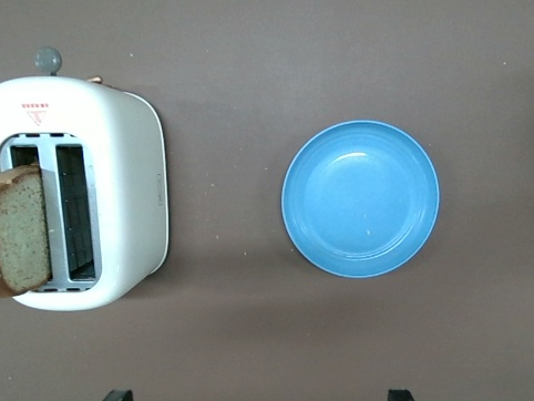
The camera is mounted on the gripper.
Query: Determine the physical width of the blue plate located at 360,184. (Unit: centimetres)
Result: 19.6
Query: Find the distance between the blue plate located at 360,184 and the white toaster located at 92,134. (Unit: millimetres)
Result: 316
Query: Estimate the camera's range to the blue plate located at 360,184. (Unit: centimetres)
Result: 54.9
